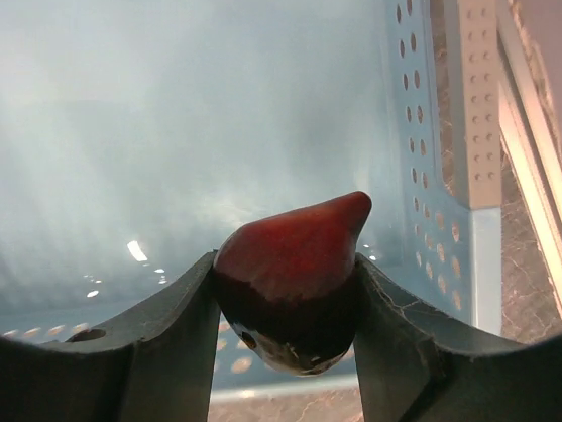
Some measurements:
Estimate the distance that separates the surface at (235, 362) and the surface at (142, 37).
=> 7 in
Which of the surface at (466, 25) and the surface at (375, 48) is the camera farther from?
=> The surface at (375, 48)
Camera distance of the surface at (216, 226)?
=> 9 in
What distance separates the surface at (224, 377) from the camera?
=> 7 in
distance camera the surface at (142, 37)
=> 8 in
